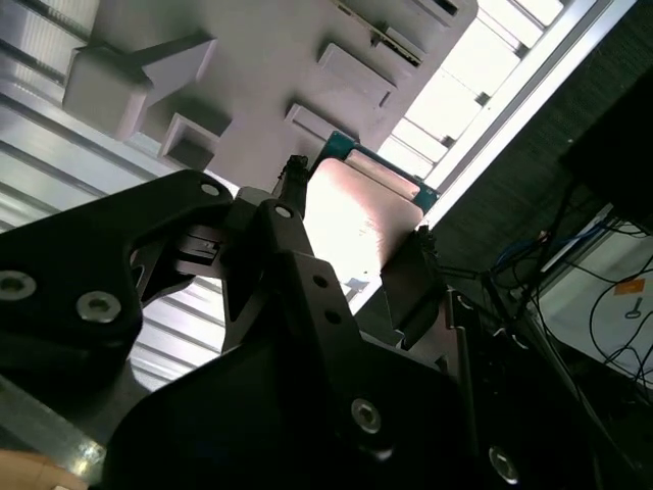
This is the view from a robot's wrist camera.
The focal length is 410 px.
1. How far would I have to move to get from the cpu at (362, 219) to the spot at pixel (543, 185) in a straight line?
1286 millimeters.
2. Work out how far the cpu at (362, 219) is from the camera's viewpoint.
144 millimeters.
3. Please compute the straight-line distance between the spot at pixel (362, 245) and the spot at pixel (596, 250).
1311 millimeters.
